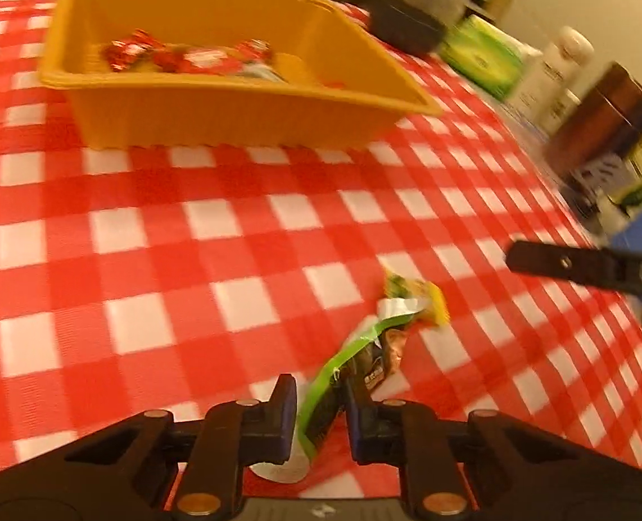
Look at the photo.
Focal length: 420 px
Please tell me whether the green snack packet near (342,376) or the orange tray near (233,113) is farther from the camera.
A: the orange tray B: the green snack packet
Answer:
A
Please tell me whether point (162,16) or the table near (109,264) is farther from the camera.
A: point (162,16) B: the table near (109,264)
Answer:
A
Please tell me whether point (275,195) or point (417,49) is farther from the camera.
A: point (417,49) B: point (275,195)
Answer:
A
